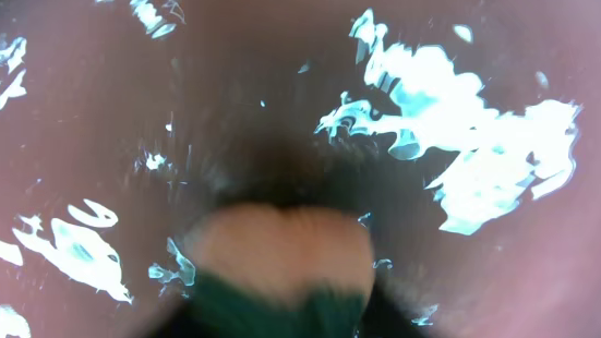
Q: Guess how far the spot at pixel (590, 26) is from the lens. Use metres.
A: 0.080 m
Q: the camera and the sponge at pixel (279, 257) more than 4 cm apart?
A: yes
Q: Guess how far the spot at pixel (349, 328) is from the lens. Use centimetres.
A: 6.9 cm
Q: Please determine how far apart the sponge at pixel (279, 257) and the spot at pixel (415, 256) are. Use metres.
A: 0.037 m
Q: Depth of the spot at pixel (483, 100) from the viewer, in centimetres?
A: 8.0 cm
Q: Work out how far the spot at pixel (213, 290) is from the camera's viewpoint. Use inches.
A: 3.0 in
